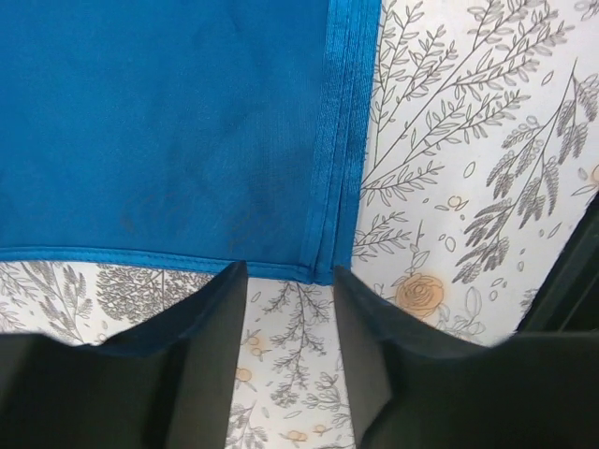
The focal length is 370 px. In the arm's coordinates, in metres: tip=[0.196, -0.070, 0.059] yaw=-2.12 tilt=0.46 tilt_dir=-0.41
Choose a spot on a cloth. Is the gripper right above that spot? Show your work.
Cloth: at (185, 135)
Where the gripper would land: (294, 232)
Gap right in the picture ≈ -0.051 m
Gap up in the picture ≈ 0.047 m
Picture right, in the arm's axes = (cos(yaw), sin(yaw)) = (cos(-2.12), sin(-2.12)) = (-0.522, -0.853)
Picture up, in the arm's axes = (-sin(yaw), cos(yaw)) = (0.853, -0.522)
Move = gap right × picture right + gap up × picture up = -0.051 × (-0.522, -0.853) + 0.047 × (0.853, -0.522) = (0.067, 0.019) m
Target = tip + move = (0.196, -0.070) + (0.067, 0.019) = (0.263, -0.051) m
Distance to move = √(0.067² + 0.019²) = 0.070 m
Lined up (within 0.02 m)? 0.070 ≥ 0.02, so no
